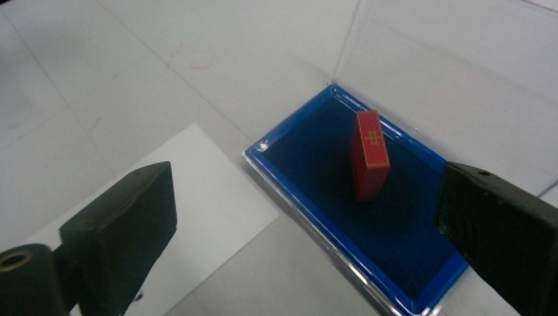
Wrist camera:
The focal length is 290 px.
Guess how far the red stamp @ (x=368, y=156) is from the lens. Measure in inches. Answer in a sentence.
The depth is 5.2 inches.

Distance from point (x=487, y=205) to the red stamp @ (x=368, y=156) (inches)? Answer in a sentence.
I'd say 2.3 inches.

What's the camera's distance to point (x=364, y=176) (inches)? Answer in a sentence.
The depth is 5.3 inches.

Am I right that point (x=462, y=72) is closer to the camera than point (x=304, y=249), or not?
No.

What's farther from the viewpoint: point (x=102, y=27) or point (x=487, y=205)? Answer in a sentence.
Point (x=102, y=27) is further.

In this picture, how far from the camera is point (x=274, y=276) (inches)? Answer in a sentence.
I'd estimate 6.5 inches.

